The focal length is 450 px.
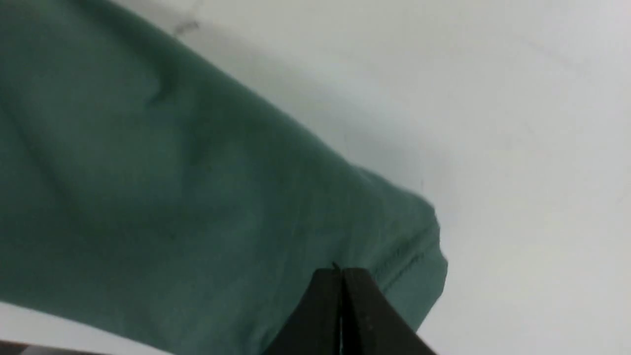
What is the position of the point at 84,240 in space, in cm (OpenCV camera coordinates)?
(-10.8, 2.5, 20.1)

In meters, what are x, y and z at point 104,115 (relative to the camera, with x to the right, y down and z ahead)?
(-0.091, -0.029, 0.186)

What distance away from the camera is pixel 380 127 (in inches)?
7.47

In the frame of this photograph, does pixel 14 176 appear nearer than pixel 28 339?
Yes

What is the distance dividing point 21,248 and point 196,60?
0.378 feet

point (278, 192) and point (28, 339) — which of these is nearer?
point (278, 192)

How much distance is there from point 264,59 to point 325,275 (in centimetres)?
10.7

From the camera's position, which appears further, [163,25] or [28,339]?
[28,339]

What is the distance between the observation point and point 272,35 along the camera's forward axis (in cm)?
17.9

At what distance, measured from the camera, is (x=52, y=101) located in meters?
0.18

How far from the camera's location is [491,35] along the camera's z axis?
17.6 cm

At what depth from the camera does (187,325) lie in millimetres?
214

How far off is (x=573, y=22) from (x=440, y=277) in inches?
4.64

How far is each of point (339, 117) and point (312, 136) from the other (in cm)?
1.4

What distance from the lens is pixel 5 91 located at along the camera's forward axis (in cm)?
18.1

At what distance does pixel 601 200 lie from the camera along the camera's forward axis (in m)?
0.20

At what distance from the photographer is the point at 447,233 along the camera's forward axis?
0.20 metres

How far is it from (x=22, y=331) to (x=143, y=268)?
96mm

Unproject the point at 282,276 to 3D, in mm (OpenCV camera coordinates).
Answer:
(-19, 42, 205)

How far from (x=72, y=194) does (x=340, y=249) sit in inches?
4.67

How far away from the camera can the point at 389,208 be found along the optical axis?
194mm
